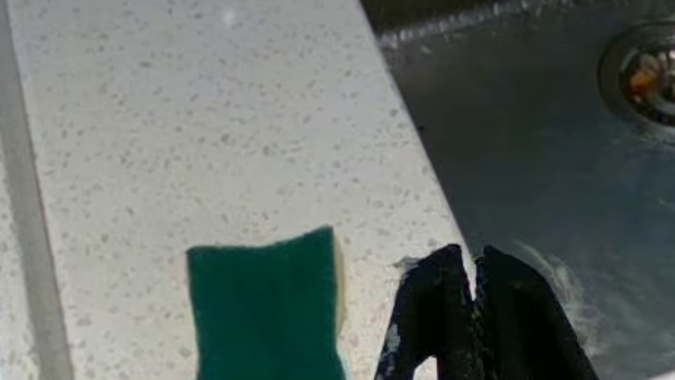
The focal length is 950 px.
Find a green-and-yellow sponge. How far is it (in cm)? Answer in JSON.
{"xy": [268, 364], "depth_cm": 33.8}
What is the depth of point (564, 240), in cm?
63.6
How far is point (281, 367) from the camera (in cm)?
33.7
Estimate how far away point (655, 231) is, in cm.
64.2
